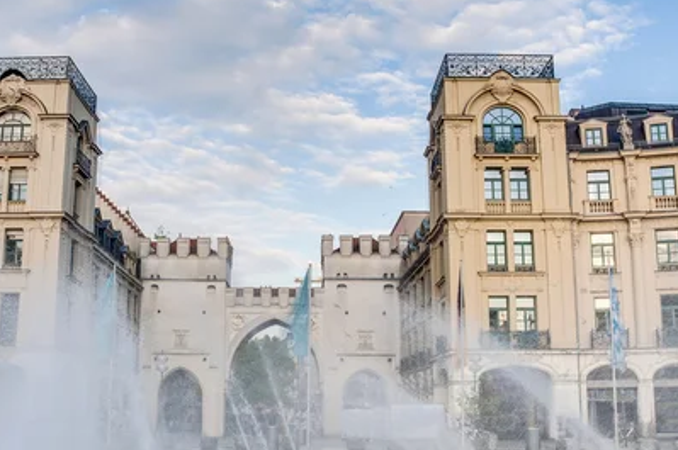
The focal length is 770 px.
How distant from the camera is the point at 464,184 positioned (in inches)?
1667

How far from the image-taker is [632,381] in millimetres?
40896

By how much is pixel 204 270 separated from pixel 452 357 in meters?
24.9

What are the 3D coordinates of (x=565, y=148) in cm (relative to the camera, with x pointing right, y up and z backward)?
(1224, 413, -4320)

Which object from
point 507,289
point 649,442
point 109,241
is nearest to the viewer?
point 649,442

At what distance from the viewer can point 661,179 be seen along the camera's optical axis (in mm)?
43450

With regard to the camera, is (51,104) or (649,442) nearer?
(649,442)

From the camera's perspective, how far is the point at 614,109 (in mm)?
56842

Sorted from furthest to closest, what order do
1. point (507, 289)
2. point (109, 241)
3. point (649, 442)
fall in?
point (109, 241)
point (507, 289)
point (649, 442)

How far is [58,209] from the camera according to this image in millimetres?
41359

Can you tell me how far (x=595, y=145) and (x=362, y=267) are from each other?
20614 mm

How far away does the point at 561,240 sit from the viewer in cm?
4211

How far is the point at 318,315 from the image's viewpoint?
58.2 m

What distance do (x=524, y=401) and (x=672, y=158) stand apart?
15.5 m

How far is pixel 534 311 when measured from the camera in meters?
41.3

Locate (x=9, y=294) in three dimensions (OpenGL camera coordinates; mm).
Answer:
(-17898, -3770, -40828)

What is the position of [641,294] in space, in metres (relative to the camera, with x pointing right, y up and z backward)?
(16.06, -3.74, -42.24)

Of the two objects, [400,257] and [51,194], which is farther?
[400,257]

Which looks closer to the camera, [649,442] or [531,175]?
[649,442]

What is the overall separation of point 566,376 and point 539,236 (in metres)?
7.44

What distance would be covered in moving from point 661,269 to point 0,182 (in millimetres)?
36421

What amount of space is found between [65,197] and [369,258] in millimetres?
24678

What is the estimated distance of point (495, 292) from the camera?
41.4 metres
